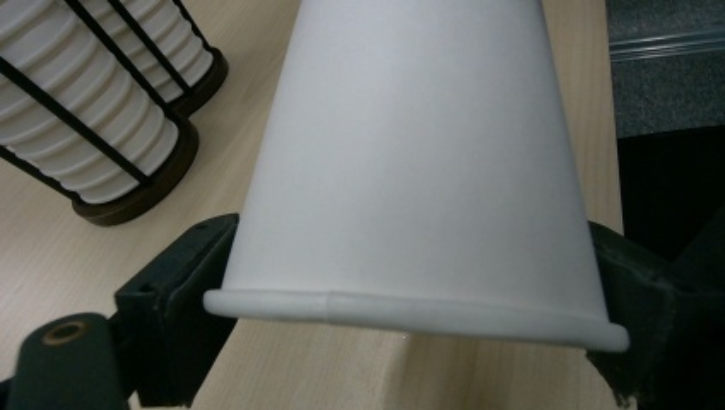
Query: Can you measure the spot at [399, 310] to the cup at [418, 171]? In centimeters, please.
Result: 2.0 cm.
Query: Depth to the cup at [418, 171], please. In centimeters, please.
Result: 5.3 cm.
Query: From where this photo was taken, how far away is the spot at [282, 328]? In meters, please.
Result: 0.173 m.
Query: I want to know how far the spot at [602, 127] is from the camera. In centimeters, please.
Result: 17.8 cm.
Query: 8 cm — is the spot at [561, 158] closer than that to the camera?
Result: Yep.
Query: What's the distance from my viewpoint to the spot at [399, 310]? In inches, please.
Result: 1.8 in.
